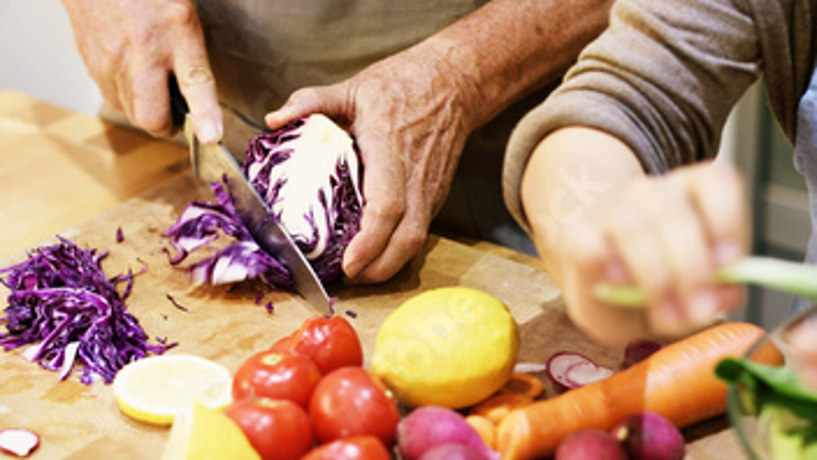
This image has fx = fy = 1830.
Query: How broad is the lemon located at column 446, row 347?
Result: 6.5 cm.
Query: checking depth order, the lemon located at column 446, row 347 or the kitchen knife located at column 249, row 207 nearer the camera?
Result: The lemon.
